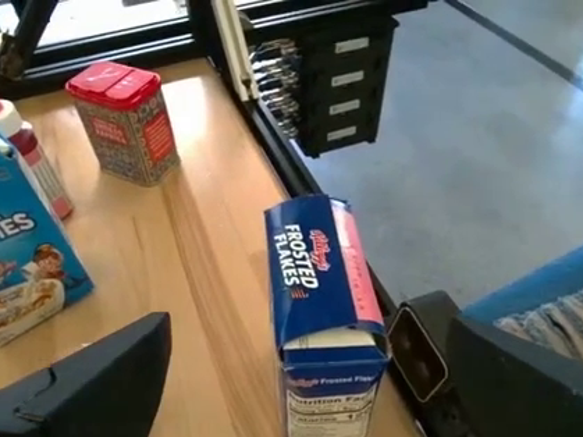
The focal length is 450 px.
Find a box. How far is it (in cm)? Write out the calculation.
Pixel: (324, 327)
Opposite edges: (275, 334), (383, 321)
Size in the image = √((383 - 275)² + (334 - 321)²) = 109 px
Physical size ≈ 3.7 cm
Depth = focal length · physical size / size in the image = 450 · 3.7 / 109 = 15.3 cm
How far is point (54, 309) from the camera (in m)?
0.306
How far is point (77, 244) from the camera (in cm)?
35.2
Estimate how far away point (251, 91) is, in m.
0.465
